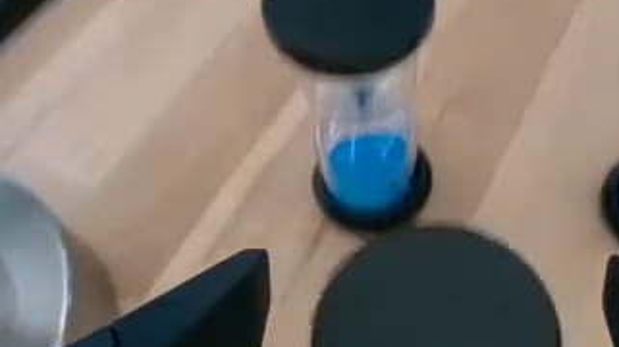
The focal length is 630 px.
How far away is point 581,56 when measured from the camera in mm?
274

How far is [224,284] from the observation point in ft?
0.301

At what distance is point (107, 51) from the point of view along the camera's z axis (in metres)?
0.314

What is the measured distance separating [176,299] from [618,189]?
19.8cm

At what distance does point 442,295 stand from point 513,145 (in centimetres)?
14.7

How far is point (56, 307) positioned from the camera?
8.08 inches

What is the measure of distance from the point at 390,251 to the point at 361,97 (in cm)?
6.3

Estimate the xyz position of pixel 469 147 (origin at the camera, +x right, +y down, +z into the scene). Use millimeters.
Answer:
(68, -11, 257)

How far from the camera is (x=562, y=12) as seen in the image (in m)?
0.289

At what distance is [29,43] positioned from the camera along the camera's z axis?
32.4 centimetres

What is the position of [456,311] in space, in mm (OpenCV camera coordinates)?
(30, 28, 123)

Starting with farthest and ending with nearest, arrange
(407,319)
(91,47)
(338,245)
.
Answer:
1. (91,47)
2. (338,245)
3. (407,319)

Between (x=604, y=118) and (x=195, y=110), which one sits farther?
(x=195, y=110)

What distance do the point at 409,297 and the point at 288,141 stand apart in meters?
0.154

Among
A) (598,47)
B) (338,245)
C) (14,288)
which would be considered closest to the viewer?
(14,288)

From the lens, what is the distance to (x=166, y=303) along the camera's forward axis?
3.33 inches

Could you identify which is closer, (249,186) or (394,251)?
(394,251)

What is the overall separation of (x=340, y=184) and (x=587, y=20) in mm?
154

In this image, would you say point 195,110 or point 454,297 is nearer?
point 454,297

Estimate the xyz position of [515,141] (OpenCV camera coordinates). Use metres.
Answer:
(0.087, -0.013, 0.255)

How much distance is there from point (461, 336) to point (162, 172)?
181mm

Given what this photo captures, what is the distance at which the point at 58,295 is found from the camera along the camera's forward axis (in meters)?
0.207

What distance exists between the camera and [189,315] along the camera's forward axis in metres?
0.081
